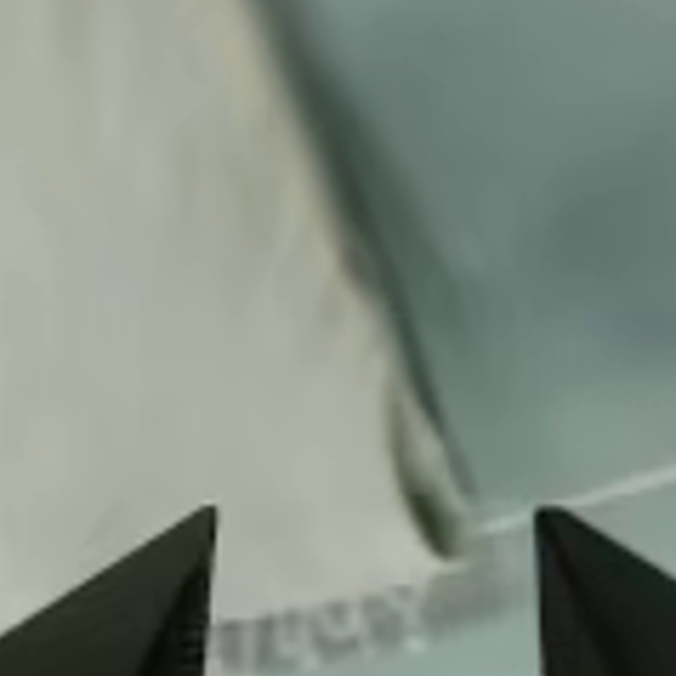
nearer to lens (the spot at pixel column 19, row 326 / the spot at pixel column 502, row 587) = The spot at pixel column 502, row 587.
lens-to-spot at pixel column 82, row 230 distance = 27.1 centimetres.
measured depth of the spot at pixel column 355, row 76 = 22.1 centimetres.
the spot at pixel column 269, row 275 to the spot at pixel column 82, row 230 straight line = 4.8 centimetres.
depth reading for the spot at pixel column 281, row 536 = 27.2 centimetres.
